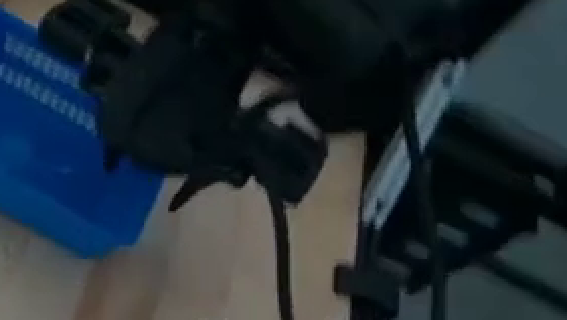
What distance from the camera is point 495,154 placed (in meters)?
0.72

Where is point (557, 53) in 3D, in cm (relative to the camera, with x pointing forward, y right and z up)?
(294.3, 114.5, 43.6)

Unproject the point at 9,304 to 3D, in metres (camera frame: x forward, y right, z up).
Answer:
(0.377, -0.167, -0.087)

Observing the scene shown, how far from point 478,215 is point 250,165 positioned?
0.40 meters

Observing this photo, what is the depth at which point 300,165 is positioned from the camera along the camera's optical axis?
382mm

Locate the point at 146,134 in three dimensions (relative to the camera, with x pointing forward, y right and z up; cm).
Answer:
(32.2, -6.8, 1.2)

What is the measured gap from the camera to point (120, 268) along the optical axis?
1.412ft

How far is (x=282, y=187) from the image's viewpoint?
38.2 cm

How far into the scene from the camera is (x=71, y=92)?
1.494 ft

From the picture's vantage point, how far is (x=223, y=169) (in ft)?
1.24

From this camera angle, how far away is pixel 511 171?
717mm

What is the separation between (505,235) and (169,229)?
0.41 metres

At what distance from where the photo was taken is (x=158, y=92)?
0.32m

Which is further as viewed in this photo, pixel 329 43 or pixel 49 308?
pixel 49 308

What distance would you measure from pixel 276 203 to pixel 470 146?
1.178 feet

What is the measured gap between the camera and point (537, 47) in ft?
9.42

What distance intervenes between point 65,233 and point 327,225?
0.23 metres

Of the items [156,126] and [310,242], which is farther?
[310,242]

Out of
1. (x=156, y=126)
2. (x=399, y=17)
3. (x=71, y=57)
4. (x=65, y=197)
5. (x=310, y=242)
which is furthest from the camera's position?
(x=310, y=242)

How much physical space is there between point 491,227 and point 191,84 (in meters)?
0.48

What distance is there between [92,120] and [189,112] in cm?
16.6

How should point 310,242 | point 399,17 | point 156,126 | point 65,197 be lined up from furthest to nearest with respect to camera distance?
point 310,242
point 65,197
point 156,126
point 399,17
